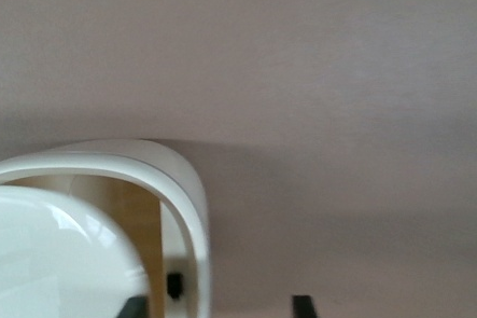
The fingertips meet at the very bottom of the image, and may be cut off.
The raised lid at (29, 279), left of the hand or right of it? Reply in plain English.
The lateral correction needed for the raised lid at (29, 279) is to the left.
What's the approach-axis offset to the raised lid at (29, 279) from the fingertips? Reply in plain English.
Projected onto the approach axis, the distance from the fingertips to the raised lid at (29, 279) comes to 37 mm.
